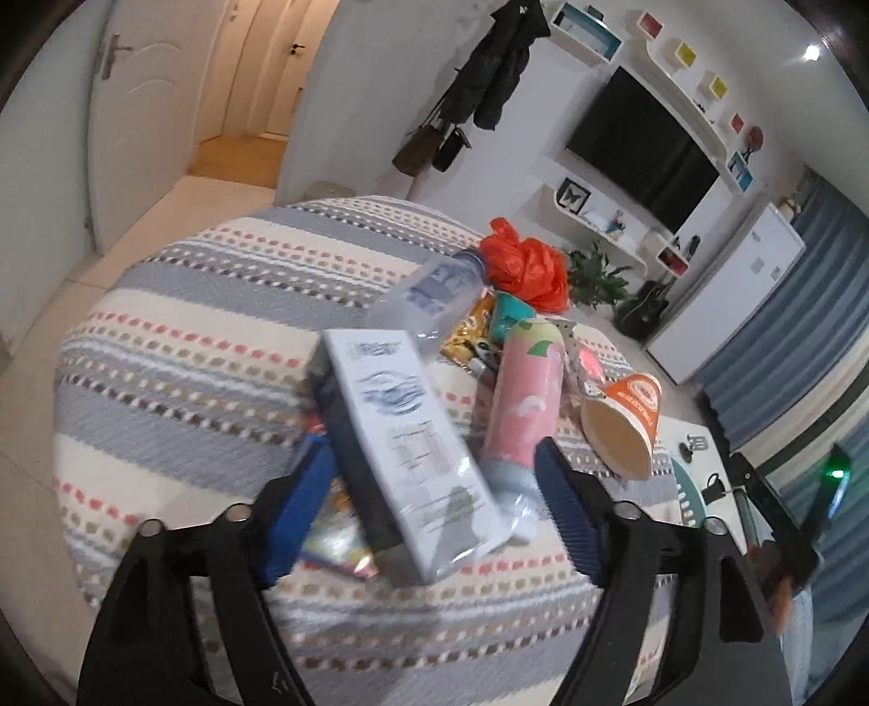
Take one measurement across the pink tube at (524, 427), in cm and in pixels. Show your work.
Physical size ≈ 4.5 cm
Endpoints: (488, 421), (556, 433)
Size in the image = sqrt((556 - 488)^2 + (433 - 421)^2) = 69 px
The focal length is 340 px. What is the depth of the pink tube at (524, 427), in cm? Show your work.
Depth = focal length * physical size / size in the image = 340 * 4.5 / 69 = 22.2 cm
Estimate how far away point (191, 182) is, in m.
1.456
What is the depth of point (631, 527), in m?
0.062
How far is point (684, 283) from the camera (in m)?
2.146
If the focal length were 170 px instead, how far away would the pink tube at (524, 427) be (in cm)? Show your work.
Depth = focal length * physical size / size in the image = 170 * 4.5 / 69 = 11.1 cm
